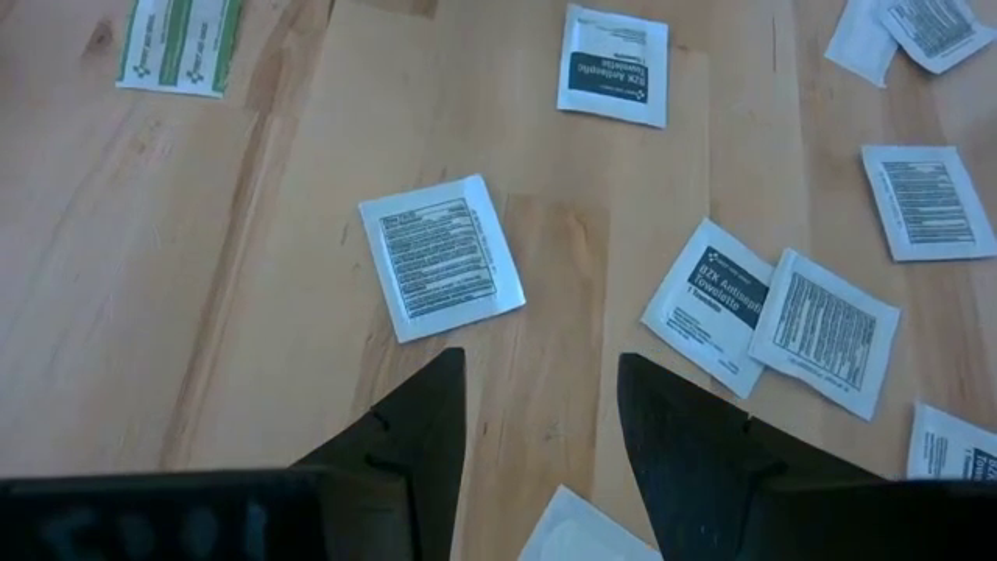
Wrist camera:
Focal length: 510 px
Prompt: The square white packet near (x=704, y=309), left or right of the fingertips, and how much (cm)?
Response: right: 6.9 cm

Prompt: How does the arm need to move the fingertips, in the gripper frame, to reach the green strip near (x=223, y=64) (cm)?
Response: left: 12.5 cm, then up: 7.0 cm, then forward: 12.5 cm

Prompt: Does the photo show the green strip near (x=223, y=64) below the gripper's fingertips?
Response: no

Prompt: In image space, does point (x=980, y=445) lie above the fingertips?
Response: no

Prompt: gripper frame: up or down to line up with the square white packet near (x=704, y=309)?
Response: down

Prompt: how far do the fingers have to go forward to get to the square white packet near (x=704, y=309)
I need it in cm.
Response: around 8.8 cm

